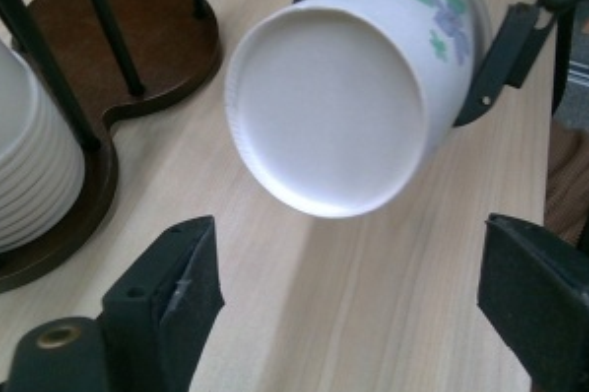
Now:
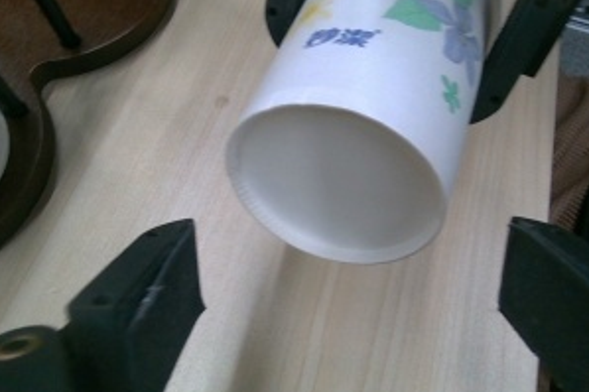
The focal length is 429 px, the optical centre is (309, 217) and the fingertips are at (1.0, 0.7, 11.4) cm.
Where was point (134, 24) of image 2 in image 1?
[188, 77]
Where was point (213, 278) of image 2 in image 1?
[246, 290]
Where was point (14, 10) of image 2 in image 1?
[93, 65]
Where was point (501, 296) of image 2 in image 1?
[480, 291]
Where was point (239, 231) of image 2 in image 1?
[269, 251]
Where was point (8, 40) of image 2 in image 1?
[87, 88]
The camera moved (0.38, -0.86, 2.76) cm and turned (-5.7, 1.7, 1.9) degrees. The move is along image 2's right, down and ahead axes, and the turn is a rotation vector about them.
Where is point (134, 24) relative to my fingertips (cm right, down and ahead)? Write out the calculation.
Match in image 1: (188, 77)
Lens distortion: small
Corrected for the turn = (188, 77) rotated by (5.7, -1.7, -1.9) degrees = (164, 31)
Shift in x = 164 - 134 = 30 px
Pixels from centre = 164 - 309 = -145 px
Depth = (focal length * move right - pixels from centre * move ahead) / shift = (429 * 0.38 - (-145) * 2.76) / 30 = (163.02 - (-400.2)) / 30 = 563.22 / 30 = 18.8 cm
Right of the camera = (x - centre x) * depth / focal length = (134 - 309) * 18.8 / 429 = -7.7 cm
Down from the camera = (y - centre y) * depth / focal length = (24 - 217) * 18.8 / 429 = -8.5 cm
Offset = (right, down, depth) - fingertips = (-7.7, -8.5, 18.8) - (1.0, 0.7, 11.4) = (-8.7, -9.2, 7.4) cm
Would closing now pinch that exact spot? no
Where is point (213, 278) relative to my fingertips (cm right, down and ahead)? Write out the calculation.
Match in image 1: (246, 290)
Lens distortion: small
Corrected for the turn = (246, 290) rotated by (5.7, -1.7, -1.9) degrees = (236, 249)
Shift in y = 249 - 278 = -29 px
Pixels from centre = 249 - 217 = 32 px
Depth = (focal length * move down - pixels from centre * move ahead) / shift = (429 * (-0.86) - 32 * 2.76) / (-29) = (-368.94 - 88.32) / (-29) = -457.26 / (-29) = 15.8 cm
Right of the camera = (x - centre x) * depth / focal length = (213 - 309) * 15.8 / 429 = -3.5 cm
Down from the camera = (y - centre y) * depth / focal length = (278 - 217) * 15.8 / 429 = 2.2 cm
Offset = (right, down, depth) - fingertips = (-3.5, 2.2, 15.8) - (1.0, 0.7, 11.4) = (-4.5, 1.5, 4.4) cm
Would closing now pinch that exact spot? no
